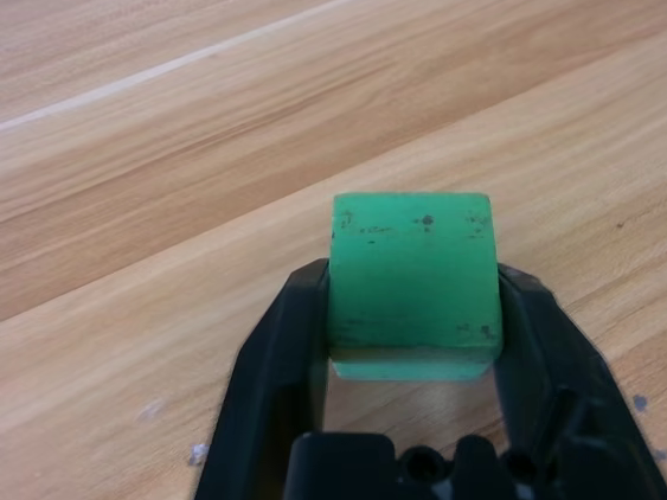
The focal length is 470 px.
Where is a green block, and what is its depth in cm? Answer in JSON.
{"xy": [412, 283], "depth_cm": 10.6}
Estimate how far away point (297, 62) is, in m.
0.200
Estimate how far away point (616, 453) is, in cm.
6.3
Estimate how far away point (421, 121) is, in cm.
18.2
